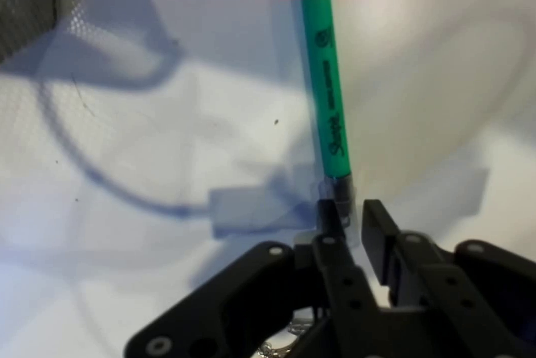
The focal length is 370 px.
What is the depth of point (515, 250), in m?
0.215
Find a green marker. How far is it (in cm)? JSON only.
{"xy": [314, 27], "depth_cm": 13.5}
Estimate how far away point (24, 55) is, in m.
0.127
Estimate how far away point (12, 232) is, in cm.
15.4
